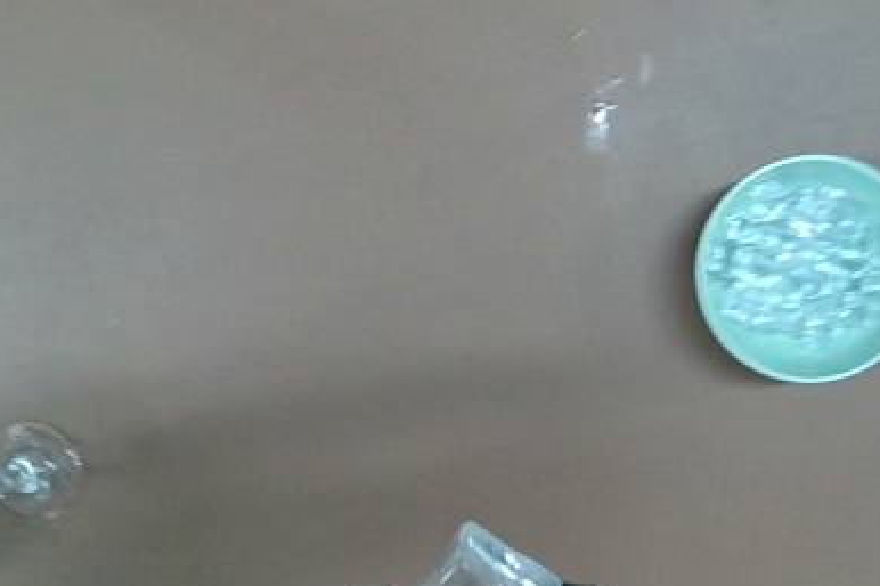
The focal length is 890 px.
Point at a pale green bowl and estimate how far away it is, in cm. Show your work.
Position in the image: (771, 354)
Edge pixels: (813, 156), (813, 381)
Size in the image = 381 - 156 = 225 px
Actual size ≈ 13.6 cm
Depth = focal length × actual size / size in the image = 890 × 13.6 / 225 = 53.8 cm
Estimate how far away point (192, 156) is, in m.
0.589
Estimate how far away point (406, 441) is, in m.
0.599
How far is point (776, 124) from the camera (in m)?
0.564
